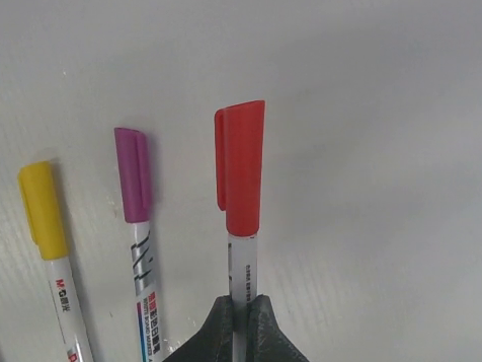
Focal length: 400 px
From the camera's view, which way should the red cap at (238,123) be slid if it is meant to get closer to the purple pen cap at (131,140) sideways: left or right? Answer: left
Suppose the purple pen cap at (131,140) slid a tiny bit left within the picture. Would its on-screen distance from the red cap at (238,123) grow? Answer: yes
